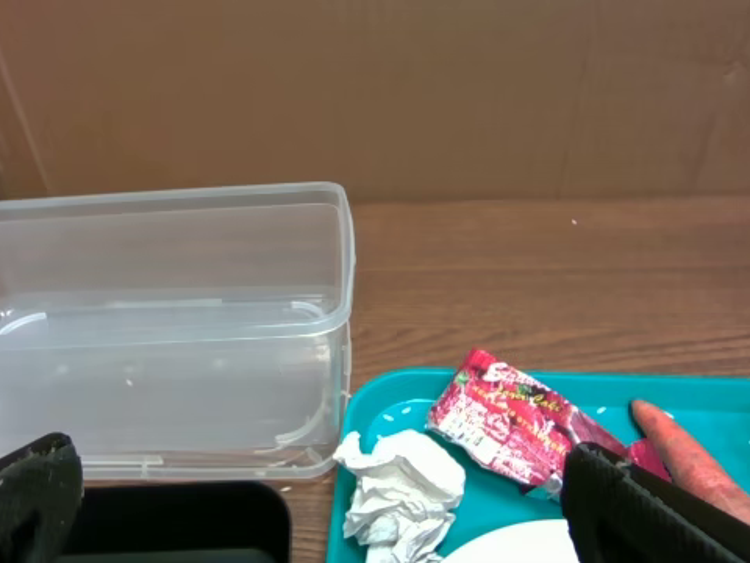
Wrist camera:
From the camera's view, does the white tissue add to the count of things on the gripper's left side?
no
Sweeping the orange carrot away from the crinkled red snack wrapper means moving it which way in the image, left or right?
right
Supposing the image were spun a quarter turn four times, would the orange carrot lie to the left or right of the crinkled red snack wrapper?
right
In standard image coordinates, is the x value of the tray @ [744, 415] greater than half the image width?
yes
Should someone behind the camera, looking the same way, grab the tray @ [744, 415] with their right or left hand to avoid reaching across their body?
right
